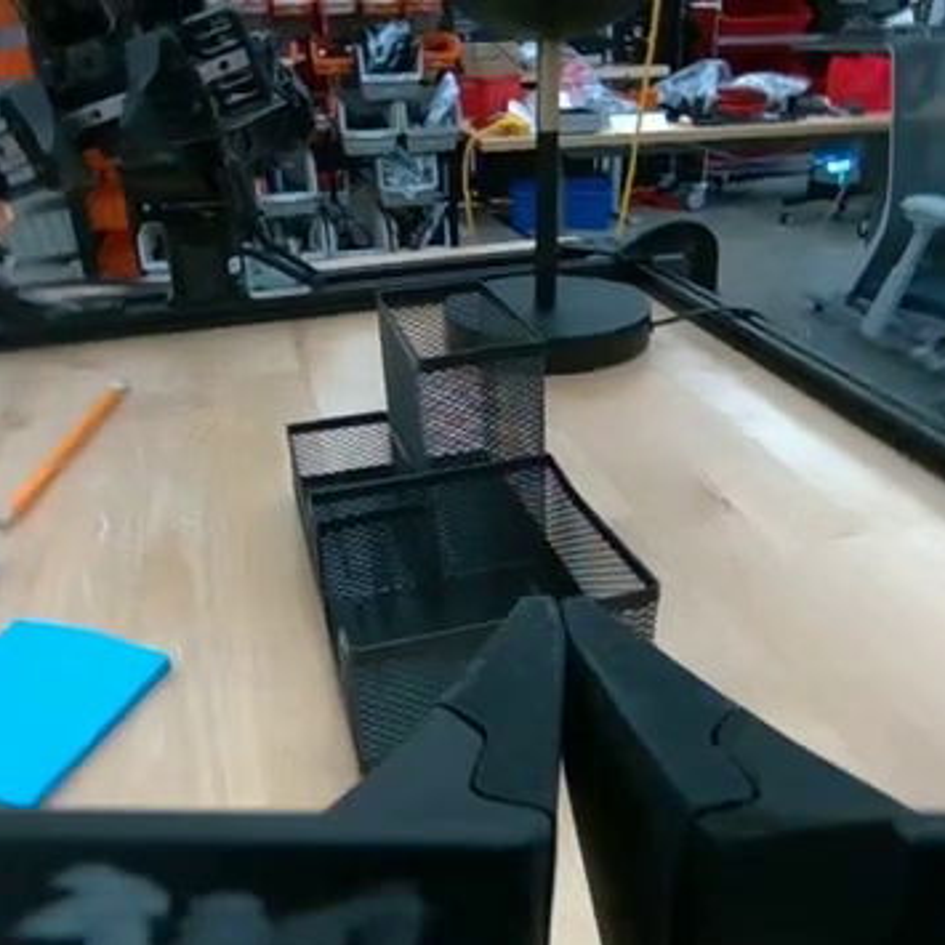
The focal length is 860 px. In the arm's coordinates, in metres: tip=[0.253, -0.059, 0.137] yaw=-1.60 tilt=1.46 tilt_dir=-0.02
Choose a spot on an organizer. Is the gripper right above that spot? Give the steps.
Organizer: at (467, 544)
Spot straight below the gripper: below the image
Error right in the image ≈ -0.019 m
Error up in the image ≈ 0.229 m
Image right, in the arm's axes = (cos(yaw), sin(yaw)) = (cos(-1.60), sin(-1.60)) = (-0.029, -1.000)
Image up, in the arm's axes = (-sin(yaw), cos(yaw)) = (1.000, -0.029)
Move = error right · image right + error up · image up = -0.019 · (-0.029, -1.000) + 0.229 · (1.000, -0.029) = (0.230, 0.012) m
Goal = tip + move = (0.253, -0.059) + (0.230, 0.012) = (0.483, -0.047) m
Length of the move = √(0.230² + 0.012²) = 0.230 m
Lined up (within 0.02 m)? 0.230 ≥ 0.02, so no
